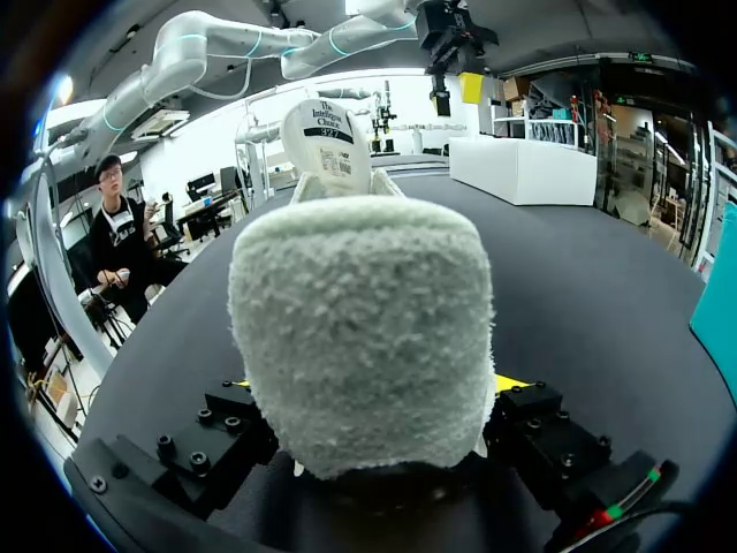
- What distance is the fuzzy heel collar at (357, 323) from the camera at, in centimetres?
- Roughly 4.6 centimetres.
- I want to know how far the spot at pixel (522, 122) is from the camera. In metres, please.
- Roughly 3.118 metres.
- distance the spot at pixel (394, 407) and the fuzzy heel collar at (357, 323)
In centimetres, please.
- Roughly 2.2 centimetres.
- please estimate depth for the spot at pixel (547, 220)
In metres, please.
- Roughly 0.359 metres.
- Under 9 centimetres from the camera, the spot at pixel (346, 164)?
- No.
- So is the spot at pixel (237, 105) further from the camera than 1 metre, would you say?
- Yes.
